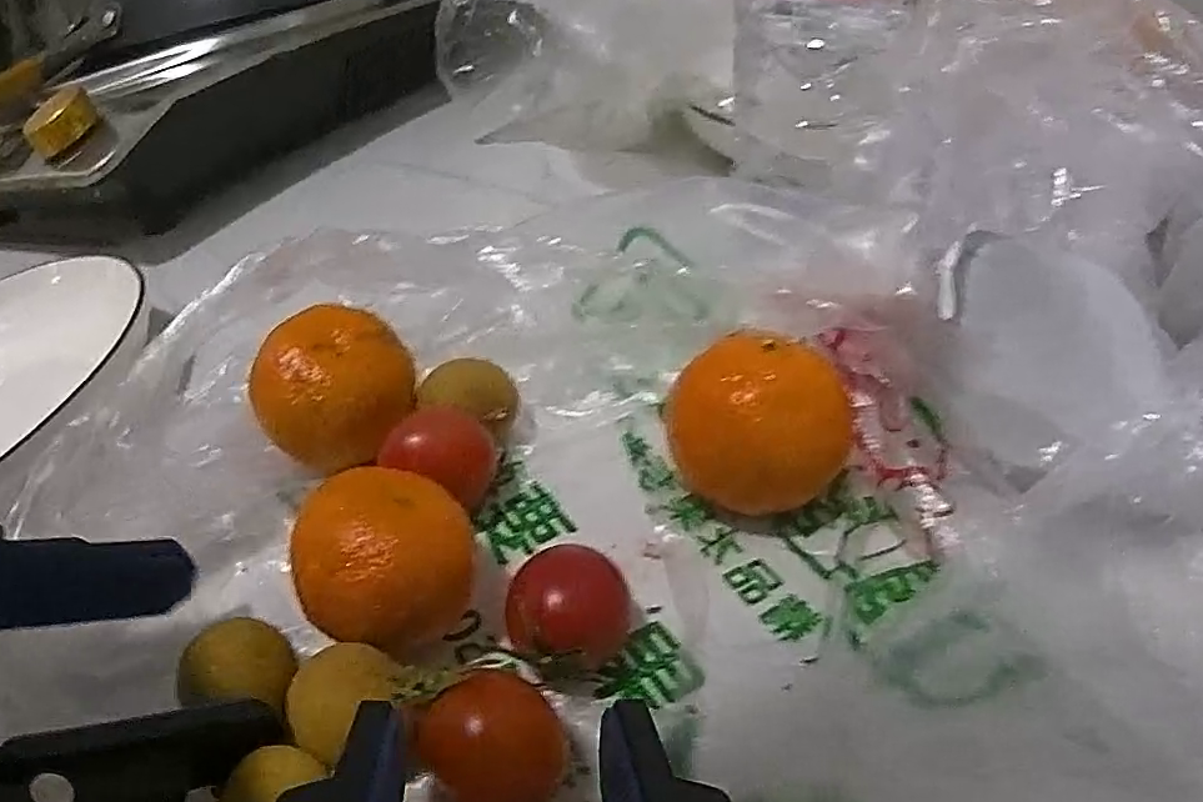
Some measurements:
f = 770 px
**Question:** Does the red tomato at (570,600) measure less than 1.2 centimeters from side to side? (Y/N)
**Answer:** N

